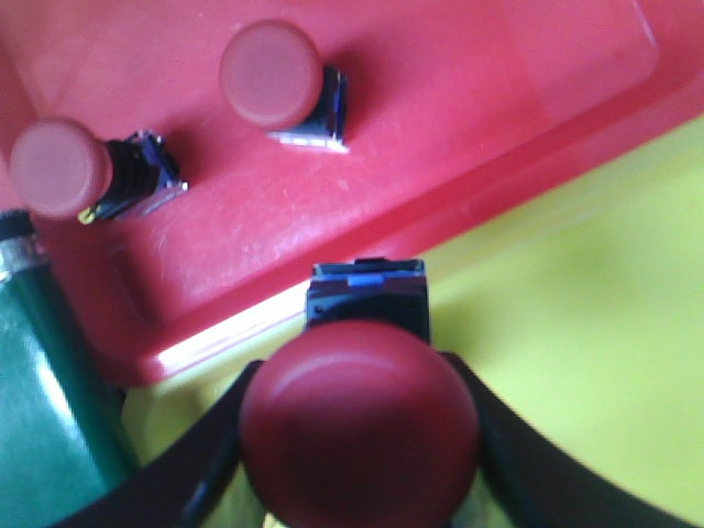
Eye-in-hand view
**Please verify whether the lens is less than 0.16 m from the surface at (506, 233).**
no

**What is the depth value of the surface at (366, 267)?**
0.13 m

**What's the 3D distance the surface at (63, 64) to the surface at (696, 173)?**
0.32 m

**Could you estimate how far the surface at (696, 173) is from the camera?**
0.25 m

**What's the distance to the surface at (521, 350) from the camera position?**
0.27 m

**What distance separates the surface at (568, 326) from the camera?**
0.26 m

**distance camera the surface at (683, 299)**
0.25 m

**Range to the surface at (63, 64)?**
0.29 m

